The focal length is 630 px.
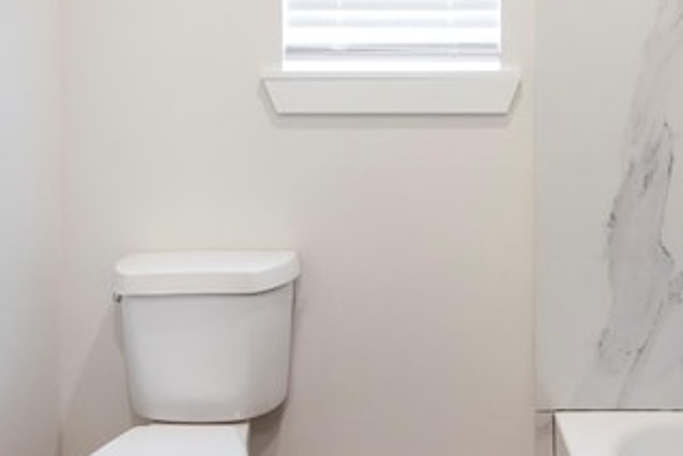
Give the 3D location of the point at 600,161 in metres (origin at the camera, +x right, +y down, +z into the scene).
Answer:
(0.62, -0.16, 1.49)

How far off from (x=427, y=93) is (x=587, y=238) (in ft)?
1.71

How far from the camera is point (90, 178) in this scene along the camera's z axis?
1.62 m

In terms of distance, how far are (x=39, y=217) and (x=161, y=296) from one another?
38 centimetres

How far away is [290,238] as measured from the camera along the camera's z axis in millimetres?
1597

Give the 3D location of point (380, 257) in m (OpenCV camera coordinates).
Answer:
(0.10, 0.07, 1.60)

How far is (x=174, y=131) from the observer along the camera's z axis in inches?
62.7

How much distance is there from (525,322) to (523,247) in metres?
0.19

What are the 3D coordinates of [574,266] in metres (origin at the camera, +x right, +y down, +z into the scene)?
(0.57, 0.09, 1.52)

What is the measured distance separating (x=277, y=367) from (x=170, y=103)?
700 millimetres

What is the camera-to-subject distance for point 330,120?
1562mm

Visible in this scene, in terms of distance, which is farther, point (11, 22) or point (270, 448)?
point (270, 448)

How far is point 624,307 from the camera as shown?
1.51m

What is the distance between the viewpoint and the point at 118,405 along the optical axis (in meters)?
1.67

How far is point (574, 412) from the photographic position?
155 cm

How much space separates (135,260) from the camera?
1527mm

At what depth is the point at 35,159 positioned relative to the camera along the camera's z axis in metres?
1.51

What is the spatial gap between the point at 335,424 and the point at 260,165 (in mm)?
689

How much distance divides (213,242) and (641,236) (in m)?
1.04
